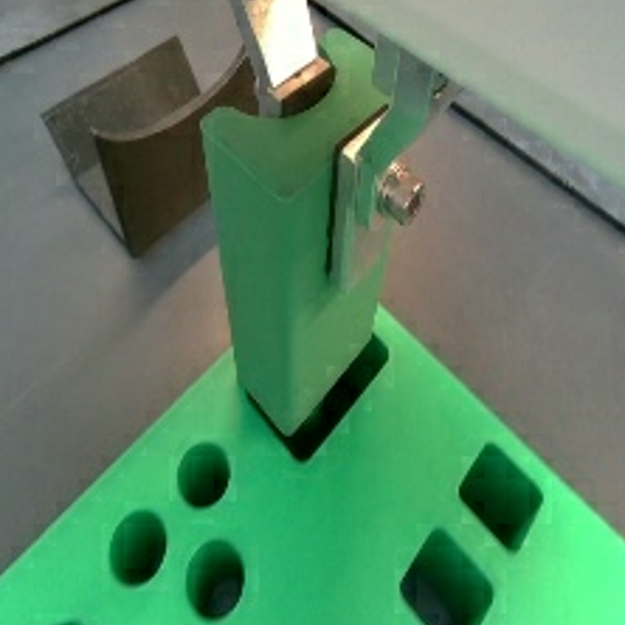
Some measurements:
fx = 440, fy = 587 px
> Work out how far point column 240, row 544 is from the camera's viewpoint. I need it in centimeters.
Around 16.5 centimeters.
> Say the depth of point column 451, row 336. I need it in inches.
Roughly 10.8 inches.
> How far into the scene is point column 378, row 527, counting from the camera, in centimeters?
Somewhere near 17.1 centimeters.
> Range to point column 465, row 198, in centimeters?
Approximately 33.4 centimeters.
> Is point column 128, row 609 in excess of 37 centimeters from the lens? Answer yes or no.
no
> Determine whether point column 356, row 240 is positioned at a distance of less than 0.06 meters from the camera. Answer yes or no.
no
